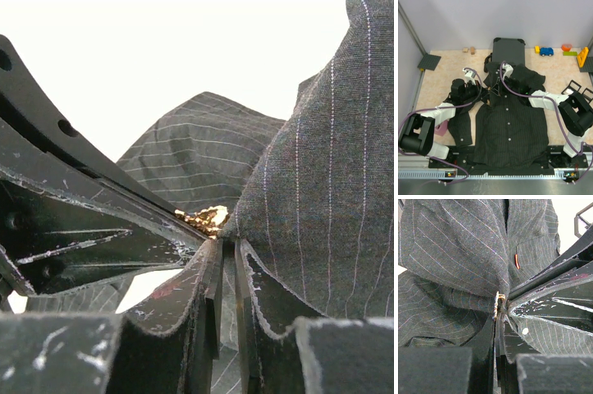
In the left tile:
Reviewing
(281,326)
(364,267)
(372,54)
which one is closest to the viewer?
(281,326)

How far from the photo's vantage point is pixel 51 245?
0.524 ft

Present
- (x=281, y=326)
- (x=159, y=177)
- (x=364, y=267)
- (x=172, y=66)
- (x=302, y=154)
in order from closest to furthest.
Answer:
(x=281, y=326) < (x=302, y=154) < (x=364, y=267) < (x=159, y=177) < (x=172, y=66)

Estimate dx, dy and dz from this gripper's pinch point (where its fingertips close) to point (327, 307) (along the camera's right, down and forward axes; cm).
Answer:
(6.1, 4.0, 4.2)

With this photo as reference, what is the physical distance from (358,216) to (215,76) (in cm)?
24.2

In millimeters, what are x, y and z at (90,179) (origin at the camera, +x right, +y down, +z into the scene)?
(-40, -7, 142)

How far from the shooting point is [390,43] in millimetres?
116

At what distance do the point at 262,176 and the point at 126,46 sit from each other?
14.54 inches

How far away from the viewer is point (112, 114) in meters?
0.427

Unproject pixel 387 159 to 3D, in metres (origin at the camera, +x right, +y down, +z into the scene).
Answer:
(0.075, -0.015, 0.131)

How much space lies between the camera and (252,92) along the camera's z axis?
31.6 centimetres

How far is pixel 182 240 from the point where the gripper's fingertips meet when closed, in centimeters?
1.9

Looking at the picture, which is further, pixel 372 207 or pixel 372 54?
pixel 372 207

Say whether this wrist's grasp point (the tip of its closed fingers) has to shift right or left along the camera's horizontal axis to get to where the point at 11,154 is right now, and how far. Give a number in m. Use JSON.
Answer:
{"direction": "left", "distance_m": 0.075}

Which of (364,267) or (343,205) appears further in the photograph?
(364,267)

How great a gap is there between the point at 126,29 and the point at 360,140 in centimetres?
41.1

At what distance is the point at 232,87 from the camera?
33.2 centimetres

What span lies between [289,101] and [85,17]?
385 millimetres

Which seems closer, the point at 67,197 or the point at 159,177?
the point at 67,197

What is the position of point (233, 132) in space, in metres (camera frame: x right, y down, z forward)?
(0.027, -0.047, 0.255)

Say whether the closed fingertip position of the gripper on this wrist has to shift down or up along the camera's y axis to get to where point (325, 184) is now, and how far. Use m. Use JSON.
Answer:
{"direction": "up", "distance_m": 0.027}

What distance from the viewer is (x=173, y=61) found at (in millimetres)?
391

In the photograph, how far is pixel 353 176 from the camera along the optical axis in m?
0.139

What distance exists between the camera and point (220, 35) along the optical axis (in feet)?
1.183

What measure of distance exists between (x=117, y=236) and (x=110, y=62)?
367mm

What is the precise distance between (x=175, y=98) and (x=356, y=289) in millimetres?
267

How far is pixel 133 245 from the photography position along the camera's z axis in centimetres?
15.5
